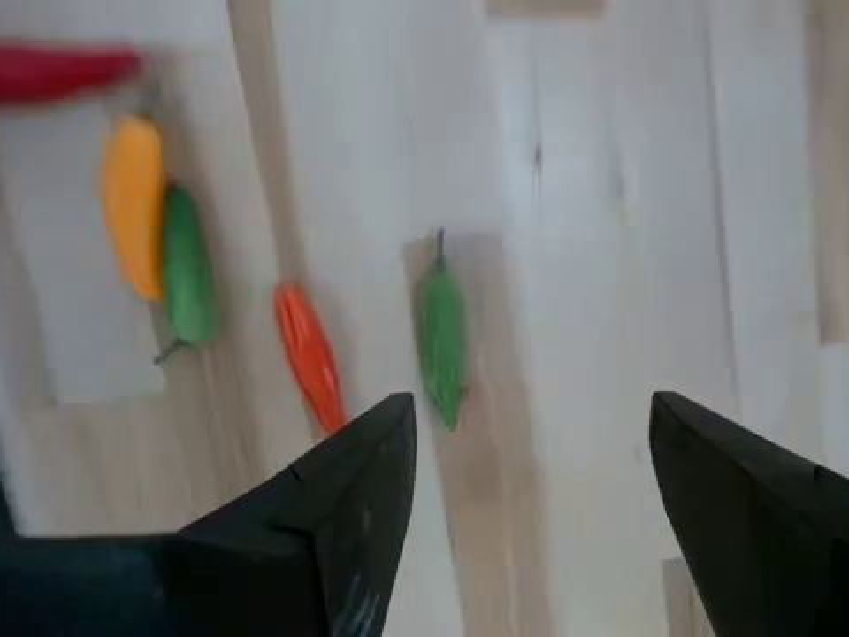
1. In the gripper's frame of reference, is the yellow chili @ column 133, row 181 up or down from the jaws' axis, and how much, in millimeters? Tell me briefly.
Go 36 millimeters up.
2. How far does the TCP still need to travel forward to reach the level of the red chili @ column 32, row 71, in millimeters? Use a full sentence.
Only counting the approach direction, the red chili @ column 32, row 71 is forward of the fingertip plane by 86 millimeters.
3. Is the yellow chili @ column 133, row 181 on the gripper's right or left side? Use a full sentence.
Aligning the TCP with the yellow chili @ column 133, row 181 requires a shift to the left.
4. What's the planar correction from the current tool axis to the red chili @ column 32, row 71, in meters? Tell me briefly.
Shift 0.144 meters to the left and 0.067 meters up.
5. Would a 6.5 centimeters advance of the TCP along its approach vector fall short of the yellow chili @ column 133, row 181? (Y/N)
Y
